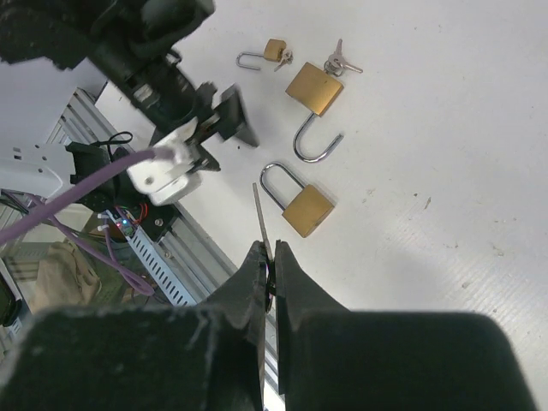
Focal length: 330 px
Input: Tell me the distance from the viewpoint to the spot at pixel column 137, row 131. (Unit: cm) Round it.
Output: 61 cm.
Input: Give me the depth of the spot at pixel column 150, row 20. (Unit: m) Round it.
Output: 0.26 m.
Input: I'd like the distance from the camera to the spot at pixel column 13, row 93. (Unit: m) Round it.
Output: 0.64 m.
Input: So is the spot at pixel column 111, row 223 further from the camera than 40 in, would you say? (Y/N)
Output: N.
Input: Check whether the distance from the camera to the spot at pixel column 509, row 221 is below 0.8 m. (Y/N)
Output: Y.
